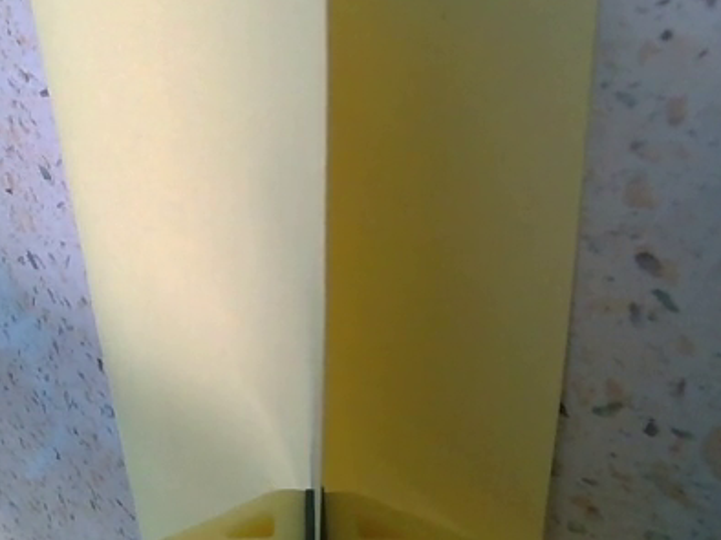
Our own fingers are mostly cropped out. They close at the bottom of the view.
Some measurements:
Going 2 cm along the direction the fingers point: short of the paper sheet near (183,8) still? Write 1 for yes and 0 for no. 1
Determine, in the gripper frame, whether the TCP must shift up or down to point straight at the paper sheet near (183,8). Go up.
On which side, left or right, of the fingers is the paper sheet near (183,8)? Left, that's it.
